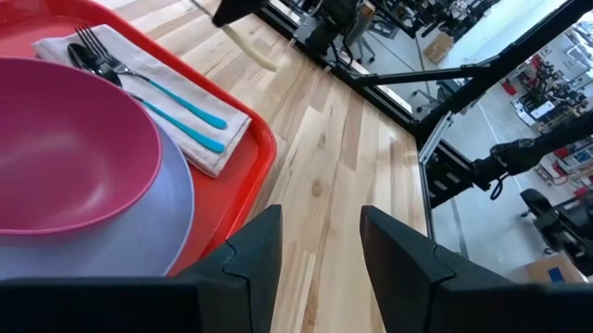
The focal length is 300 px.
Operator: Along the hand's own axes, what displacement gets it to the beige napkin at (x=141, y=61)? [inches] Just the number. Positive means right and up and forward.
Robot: [-8.9, +2.2, +13.1]
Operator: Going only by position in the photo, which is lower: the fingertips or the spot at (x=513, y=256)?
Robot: the spot at (x=513, y=256)
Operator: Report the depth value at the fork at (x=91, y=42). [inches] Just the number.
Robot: 14.4
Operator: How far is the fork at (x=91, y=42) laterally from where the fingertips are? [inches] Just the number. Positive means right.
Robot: -10.5
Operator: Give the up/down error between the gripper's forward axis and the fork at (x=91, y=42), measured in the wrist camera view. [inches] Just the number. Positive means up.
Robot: +3.1
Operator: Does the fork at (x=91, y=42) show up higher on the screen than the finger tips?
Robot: yes
